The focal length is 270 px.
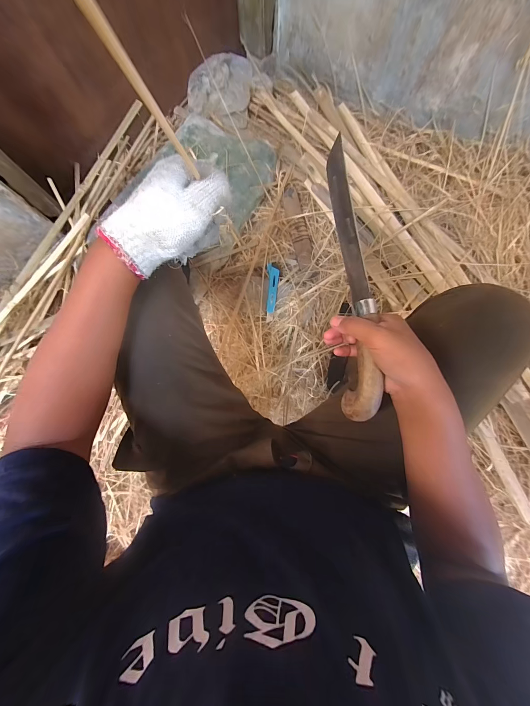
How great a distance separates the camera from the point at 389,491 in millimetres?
360

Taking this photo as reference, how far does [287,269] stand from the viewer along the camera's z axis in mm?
772

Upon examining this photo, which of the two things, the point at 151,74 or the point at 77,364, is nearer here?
the point at 77,364

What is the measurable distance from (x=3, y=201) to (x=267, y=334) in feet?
2.315

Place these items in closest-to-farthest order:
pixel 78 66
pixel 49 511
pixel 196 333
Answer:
pixel 49 511, pixel 196 333, pixel 78 66

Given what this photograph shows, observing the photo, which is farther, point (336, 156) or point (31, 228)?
point (31, 228)

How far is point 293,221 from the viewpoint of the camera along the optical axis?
0.756 meters

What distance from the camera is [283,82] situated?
2.981 feet

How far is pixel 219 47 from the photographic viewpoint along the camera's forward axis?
0.822 meters

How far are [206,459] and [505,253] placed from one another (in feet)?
2.506

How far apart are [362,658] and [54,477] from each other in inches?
10.40

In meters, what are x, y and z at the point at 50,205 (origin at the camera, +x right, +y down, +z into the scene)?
(-0.580, -0.399, 0.728)

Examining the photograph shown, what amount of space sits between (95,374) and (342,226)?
355 millimetres

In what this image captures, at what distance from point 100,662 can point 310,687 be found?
0.404ft

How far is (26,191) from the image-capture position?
26.56 inches

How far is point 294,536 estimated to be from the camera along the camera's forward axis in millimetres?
256

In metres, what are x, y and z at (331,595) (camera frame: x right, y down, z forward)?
(0.048, 0.177, 0.196)

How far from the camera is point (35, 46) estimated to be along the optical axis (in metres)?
0.569

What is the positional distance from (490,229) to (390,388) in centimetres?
58.4

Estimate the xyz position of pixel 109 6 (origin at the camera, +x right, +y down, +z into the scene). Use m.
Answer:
(-0.374, -0.832, 0.647)

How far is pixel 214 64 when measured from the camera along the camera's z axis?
0.839 metres

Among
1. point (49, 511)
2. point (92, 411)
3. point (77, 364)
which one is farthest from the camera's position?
point (92, 411)

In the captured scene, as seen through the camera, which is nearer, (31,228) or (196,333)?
(196,333)
